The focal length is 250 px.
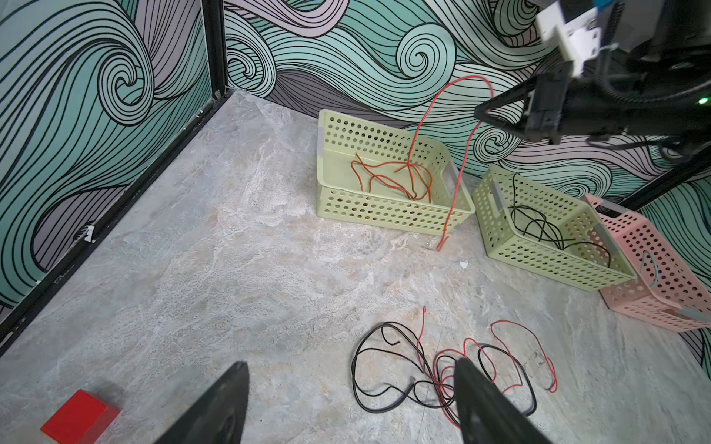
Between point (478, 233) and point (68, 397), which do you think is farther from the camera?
point (478, 233)

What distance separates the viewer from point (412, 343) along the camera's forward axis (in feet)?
1.187

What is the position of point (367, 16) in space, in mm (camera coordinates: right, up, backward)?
(35, 410, -515)

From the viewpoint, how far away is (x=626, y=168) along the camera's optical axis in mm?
705

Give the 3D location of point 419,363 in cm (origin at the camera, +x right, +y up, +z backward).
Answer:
(9.7, -17.7, -35.0)

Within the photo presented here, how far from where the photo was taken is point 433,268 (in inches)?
18.16

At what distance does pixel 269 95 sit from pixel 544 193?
732 mm

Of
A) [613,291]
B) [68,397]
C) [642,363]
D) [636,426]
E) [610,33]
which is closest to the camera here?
[68,397]

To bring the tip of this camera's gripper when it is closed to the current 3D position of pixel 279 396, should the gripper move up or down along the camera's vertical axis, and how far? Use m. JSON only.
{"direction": "down", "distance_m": 0.125}

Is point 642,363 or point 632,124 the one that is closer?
point 632,124

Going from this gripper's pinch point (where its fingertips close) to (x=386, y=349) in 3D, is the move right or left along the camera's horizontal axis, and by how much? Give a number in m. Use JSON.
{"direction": "right", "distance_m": 0.052}

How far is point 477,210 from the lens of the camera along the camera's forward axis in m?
0.593

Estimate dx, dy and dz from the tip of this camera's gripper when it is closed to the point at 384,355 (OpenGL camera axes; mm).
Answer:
(48, -112, -248)

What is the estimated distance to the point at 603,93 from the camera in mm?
254

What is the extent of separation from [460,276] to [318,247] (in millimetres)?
270

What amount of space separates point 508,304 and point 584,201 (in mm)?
423

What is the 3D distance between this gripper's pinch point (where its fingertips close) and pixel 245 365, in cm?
3.9

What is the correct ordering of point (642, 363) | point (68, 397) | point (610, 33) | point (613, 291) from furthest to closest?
1. point (613, 291)
2. point (642, 363)
3. point (610, 33)
4. point (68, 397)

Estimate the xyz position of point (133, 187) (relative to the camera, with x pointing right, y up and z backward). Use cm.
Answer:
(-37.7, 6.7, -43.4)

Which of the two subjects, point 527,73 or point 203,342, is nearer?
point 203,342

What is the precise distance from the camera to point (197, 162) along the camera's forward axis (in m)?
0.438

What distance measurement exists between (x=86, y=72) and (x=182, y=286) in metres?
0.277

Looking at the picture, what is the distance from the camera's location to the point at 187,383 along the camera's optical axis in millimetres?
263

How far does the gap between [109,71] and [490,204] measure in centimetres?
68.8

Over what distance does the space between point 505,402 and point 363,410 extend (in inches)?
10.86

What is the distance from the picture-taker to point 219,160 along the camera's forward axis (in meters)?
0.456

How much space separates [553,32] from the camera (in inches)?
11.07
